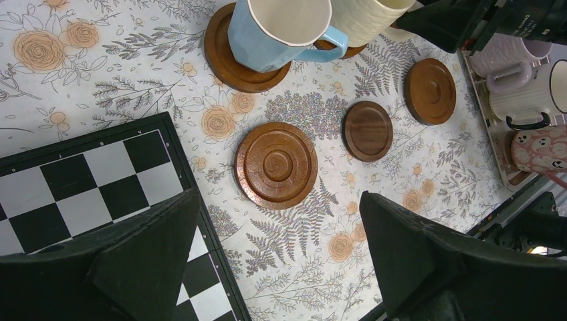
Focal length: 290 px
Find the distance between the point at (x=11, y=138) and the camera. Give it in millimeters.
266 millimeters.
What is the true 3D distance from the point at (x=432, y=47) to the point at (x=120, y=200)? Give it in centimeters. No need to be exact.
52 centimeters.
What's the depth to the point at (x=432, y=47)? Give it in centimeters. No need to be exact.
48 centimeters.
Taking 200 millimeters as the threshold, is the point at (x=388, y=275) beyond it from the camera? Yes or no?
No.
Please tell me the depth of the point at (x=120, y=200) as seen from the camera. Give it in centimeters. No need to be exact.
28 centimeters.
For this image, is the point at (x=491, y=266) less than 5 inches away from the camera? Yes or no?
Yes.
